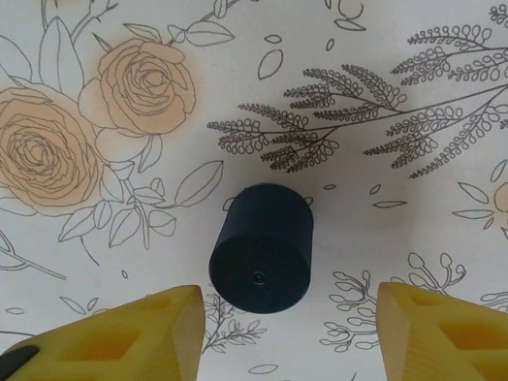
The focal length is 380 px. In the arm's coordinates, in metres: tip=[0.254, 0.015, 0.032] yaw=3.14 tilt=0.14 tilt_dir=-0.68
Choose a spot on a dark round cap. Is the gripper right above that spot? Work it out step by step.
Dark round cap: at (260, 261)
Where the gripper would land: (290, 303)
Error right in the picture: about -0.007 m
Error up in the picture: about 0.013 m
Picture right, in the arm's axes = (cos(yaw), sin(yaw)) = (cos(3.14), sin(3.14)) = (-1.000, 0.002)
Picture up, in the arm's axes = (-sin(yaw), cos(yaw)) = (-0.002, -1.000)
Move = error right * picture right + error up * picture up = -0.007 * (-1.000, 0.002) + 0.013 * (-0.002, -1.000) = (0.007, -0.013) m
New position = tip + move = (0.254, 0.015) + (0.007, -0.013) = (0.261, 0.002) m
Length of the move = sqrt(0.007^2 + (-0.013)^2) = 0.015 m
Lined up (within 0.02 m)? 0.015 < 0.02, so yes
